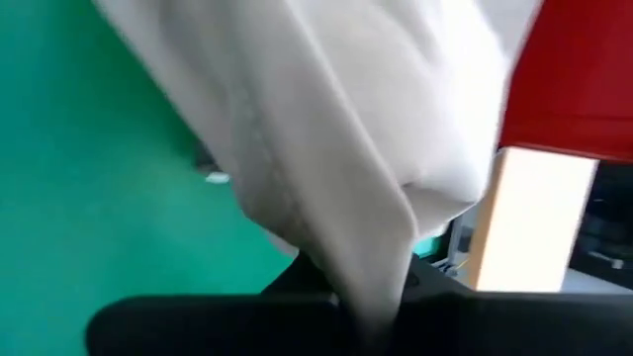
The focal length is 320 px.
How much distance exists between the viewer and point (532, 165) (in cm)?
61.1

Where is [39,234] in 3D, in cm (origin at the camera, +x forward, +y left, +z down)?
(17.7, 15.4, 3.1)

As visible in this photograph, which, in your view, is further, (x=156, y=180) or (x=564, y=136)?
(x=564, y=136)

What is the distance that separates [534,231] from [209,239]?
769 mm

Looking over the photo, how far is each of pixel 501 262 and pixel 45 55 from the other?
736 mm

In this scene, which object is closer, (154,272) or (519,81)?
(154,272)

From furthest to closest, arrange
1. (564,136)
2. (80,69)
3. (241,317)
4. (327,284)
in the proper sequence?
(564,136)
(80,69)
(327,284)
(241,317)

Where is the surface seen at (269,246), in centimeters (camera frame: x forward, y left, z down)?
(28.0, 4.0, 5.9)

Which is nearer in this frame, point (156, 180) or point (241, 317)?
point (241, 317)

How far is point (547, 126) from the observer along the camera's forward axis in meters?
0.31

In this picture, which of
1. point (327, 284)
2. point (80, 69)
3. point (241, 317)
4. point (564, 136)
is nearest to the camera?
point (241, 317)

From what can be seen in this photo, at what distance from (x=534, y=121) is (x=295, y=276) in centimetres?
34.2

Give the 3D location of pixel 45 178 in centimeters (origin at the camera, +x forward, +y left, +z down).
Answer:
(17.3, 14.7, 0.0)

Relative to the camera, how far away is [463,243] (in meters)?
0.54

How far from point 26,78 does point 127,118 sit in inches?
1.85

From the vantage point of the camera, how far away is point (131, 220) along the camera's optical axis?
0.20m

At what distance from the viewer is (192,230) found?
0.23 metres

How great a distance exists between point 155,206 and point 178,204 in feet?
0.05

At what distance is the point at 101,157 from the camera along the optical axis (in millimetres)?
187

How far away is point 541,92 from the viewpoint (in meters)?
0.30

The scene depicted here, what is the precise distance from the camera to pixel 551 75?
0.974 ft

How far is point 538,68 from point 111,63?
1.163 ft

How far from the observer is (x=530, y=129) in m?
0.32
